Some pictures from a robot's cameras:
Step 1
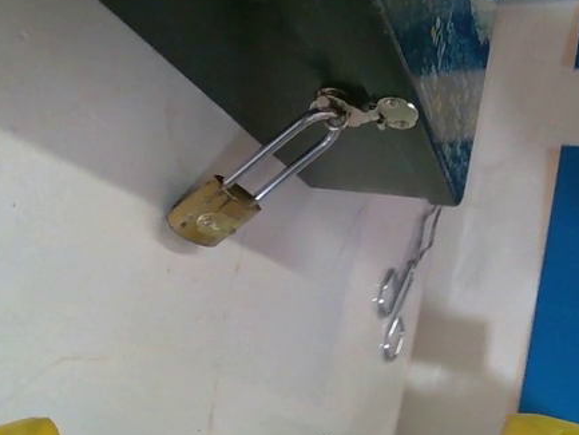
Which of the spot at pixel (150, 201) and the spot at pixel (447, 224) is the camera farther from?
the spot at pixel (447, 224)
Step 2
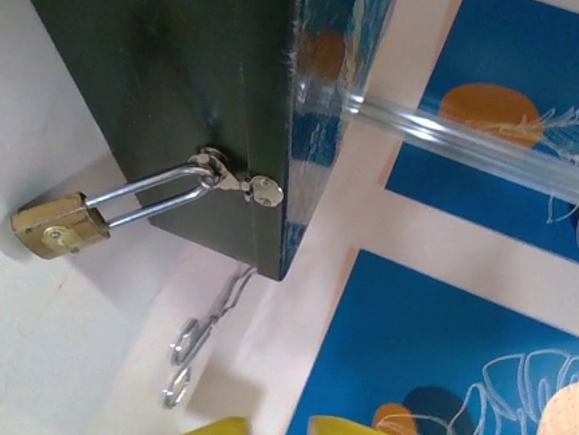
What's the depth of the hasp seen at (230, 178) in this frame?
about 19.9 centimetres
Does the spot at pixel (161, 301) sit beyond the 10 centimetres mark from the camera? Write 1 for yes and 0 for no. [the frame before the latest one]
1
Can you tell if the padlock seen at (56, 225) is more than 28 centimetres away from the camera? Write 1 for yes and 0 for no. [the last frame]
0
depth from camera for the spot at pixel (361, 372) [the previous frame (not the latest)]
about 45.9 centimetres
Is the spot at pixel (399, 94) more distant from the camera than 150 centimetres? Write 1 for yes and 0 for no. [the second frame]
0
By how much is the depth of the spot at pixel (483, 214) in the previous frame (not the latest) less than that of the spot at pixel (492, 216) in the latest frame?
12.0 centimetres
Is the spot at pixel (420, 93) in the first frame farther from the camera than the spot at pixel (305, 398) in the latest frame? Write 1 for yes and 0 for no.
0
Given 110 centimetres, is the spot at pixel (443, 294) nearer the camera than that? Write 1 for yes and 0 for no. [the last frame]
1
